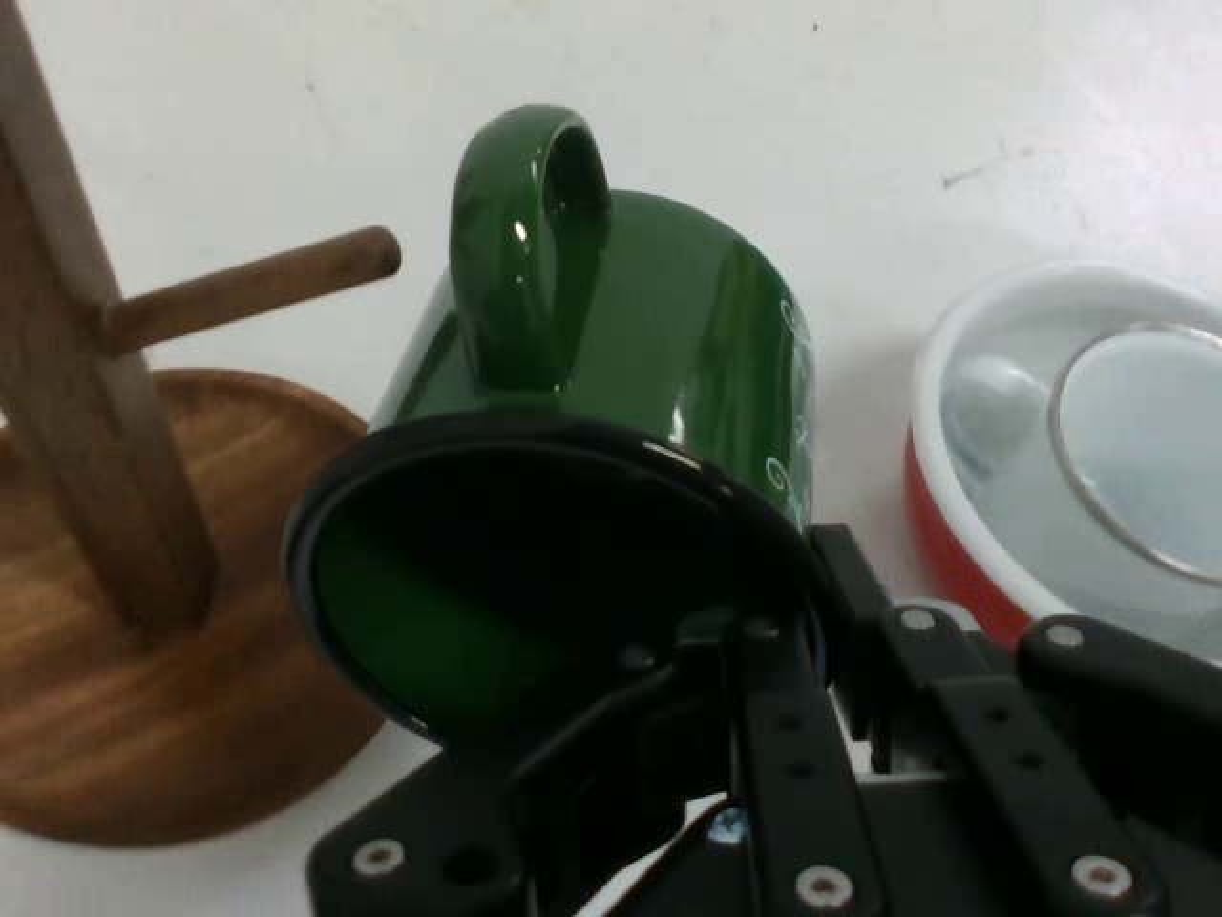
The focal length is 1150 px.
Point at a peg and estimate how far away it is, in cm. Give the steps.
Location: (249, 289)
Endpoints: (99, 334), (398, 246)
Apparent size = sqrt((398 - 99)**2 + (334 - 246)**2) = 312 px
True size ~ 6.7 cm
Distance from the camera = focal length * true size / apparent size = 1150 * 6.7 / 312 = 24.7 cm
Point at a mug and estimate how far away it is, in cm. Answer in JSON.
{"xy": [631, 327], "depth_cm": 17.4}
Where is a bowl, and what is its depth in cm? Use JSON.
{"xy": [949, 409], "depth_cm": 35.2}
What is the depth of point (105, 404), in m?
0.26
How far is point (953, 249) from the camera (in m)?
0.47
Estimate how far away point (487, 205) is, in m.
0.15
